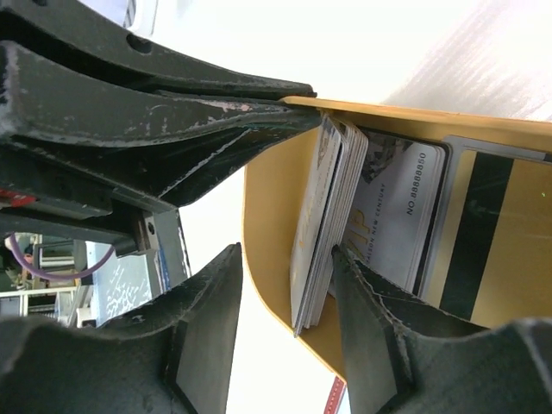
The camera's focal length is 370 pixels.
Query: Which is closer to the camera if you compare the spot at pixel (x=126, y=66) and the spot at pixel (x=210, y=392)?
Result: spot at pixel (x=210, y=392)
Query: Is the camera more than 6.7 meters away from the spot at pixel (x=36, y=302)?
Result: No
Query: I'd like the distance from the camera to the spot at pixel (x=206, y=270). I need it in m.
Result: 0.114
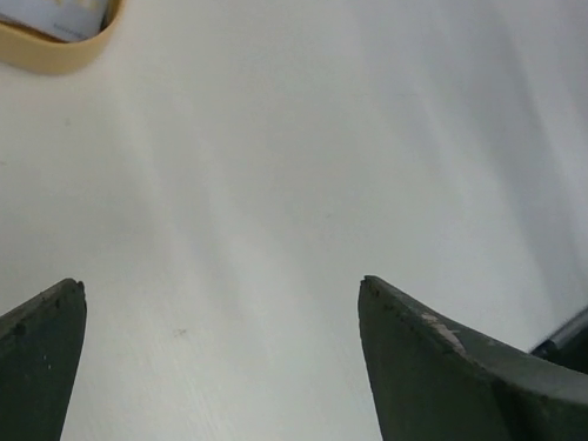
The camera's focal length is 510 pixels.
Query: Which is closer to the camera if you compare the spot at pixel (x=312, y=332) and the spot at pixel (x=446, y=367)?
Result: spot at pixel (x=446, y=367)
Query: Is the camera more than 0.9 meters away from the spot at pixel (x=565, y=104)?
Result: No
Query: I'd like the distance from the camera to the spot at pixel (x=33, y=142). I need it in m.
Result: 0.265
